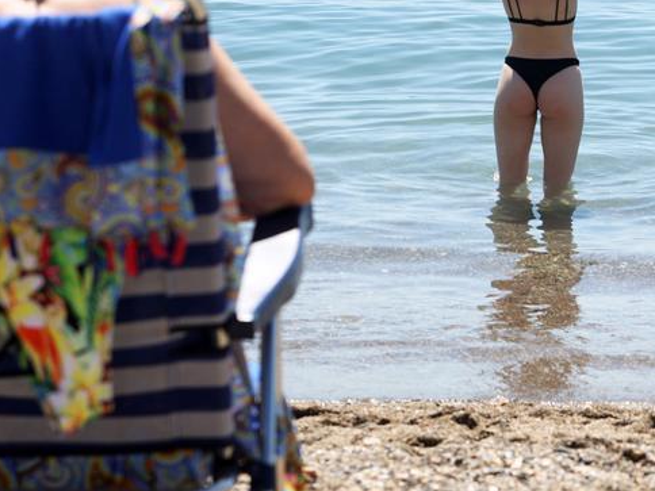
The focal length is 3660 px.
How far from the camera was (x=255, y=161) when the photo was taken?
18.7 ft

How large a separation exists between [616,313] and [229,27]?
1202cm

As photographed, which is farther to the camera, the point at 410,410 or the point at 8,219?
the point at 410,410

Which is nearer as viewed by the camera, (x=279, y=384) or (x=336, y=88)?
(x=279, y=384)

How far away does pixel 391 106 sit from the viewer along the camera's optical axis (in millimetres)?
20560

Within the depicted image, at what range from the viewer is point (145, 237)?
5.19 meters

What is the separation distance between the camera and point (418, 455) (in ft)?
28.0

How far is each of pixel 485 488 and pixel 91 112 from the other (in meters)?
2.93

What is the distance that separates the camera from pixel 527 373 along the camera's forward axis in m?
11.4

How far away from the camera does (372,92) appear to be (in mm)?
21267

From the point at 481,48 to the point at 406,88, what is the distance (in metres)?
2.13

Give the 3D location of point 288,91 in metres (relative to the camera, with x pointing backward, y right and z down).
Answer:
(-21.60, -0.23, -0.91)

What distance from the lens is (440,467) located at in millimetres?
8224

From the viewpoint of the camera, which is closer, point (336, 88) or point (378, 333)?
point (378, 333)

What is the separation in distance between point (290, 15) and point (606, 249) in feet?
34.8

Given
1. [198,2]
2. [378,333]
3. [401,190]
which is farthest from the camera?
[401,190]

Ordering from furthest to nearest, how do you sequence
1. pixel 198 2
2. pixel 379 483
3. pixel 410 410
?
pixel 410 410 > pixel 379 483 > pixel 198 2

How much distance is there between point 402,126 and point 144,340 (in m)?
14.2

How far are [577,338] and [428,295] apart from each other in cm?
129

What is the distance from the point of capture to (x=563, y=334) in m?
12.3

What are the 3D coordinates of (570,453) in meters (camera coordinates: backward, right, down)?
(-8.47, 0.56, 0.48)

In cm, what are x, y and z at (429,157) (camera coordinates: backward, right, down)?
(-1824, 51, -44)

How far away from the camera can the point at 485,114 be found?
20129 mm
